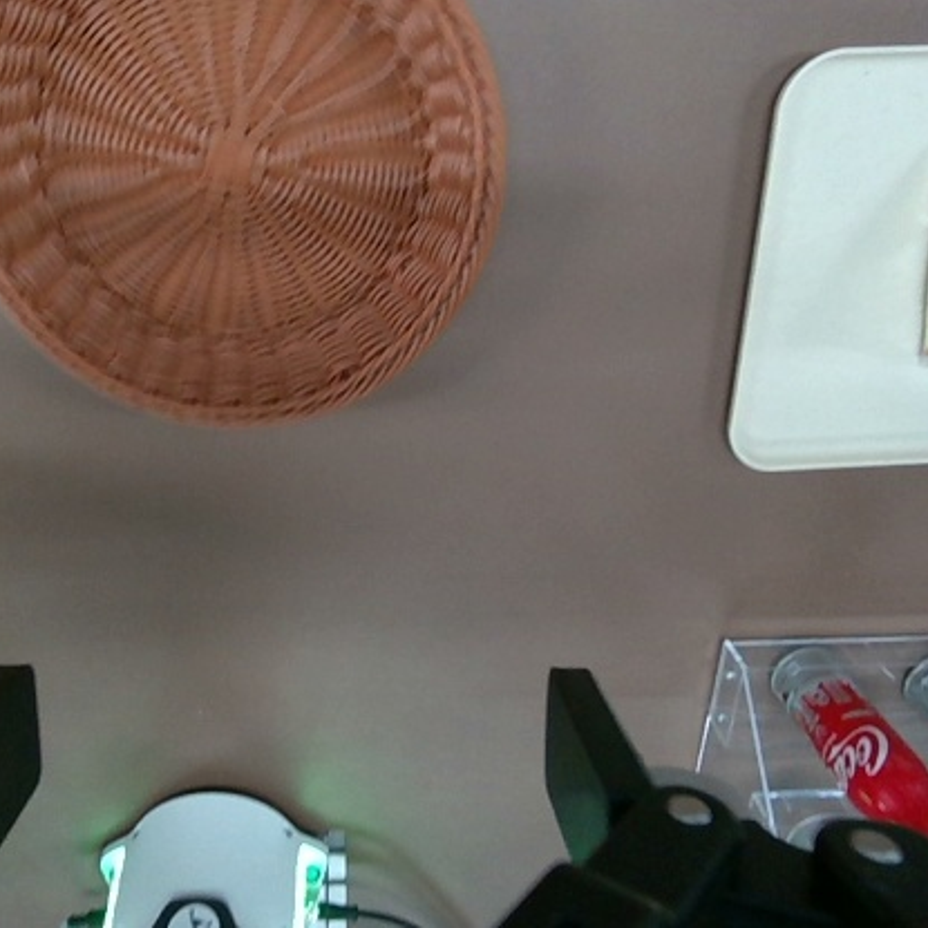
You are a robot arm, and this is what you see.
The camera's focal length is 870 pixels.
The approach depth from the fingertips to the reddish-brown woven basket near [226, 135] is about 0.350 m.
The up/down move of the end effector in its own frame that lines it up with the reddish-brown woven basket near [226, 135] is 0.146 m up.
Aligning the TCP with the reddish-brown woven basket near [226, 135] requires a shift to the left.
